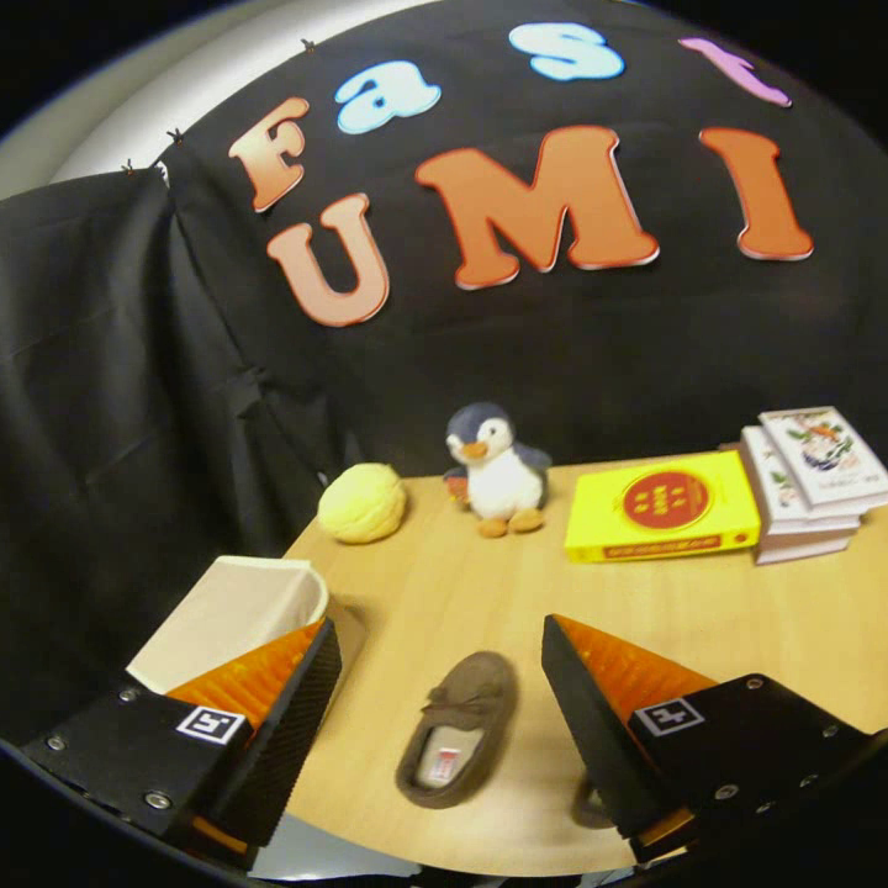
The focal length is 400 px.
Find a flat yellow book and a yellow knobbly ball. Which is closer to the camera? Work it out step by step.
Flat yellow book: at (662, 505), depth ≈ 52.3 cm
Yellow knobbly ball: at (363, 501), depth ≈ 70.4 cm
Depths: 52.3 < 70.4
Answer: flat yellow book
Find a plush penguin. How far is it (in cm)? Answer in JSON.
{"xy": [497, 471], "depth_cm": 62.9}
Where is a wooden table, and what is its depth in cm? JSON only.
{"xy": [745, 617], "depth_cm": 35.3}
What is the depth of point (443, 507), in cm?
79.1
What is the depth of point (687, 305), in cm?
55.0
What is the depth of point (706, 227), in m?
0.444
